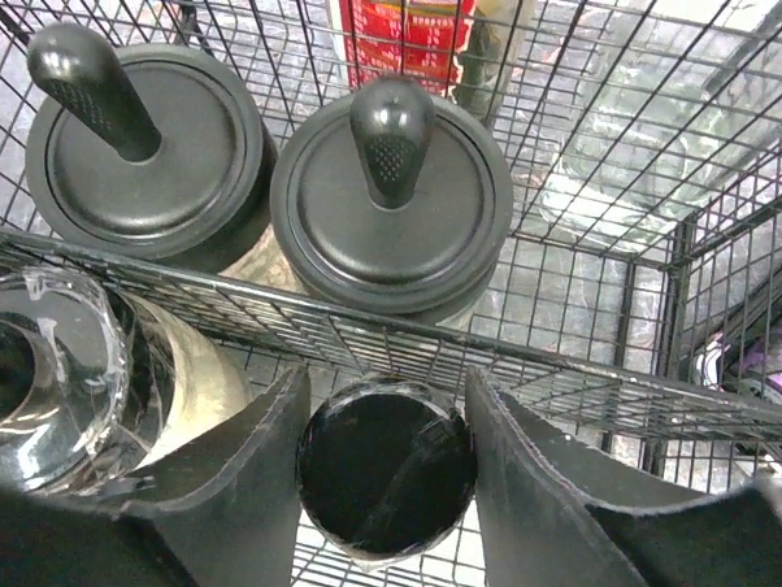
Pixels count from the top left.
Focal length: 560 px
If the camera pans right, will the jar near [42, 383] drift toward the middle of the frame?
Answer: no
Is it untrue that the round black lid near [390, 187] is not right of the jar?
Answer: yes
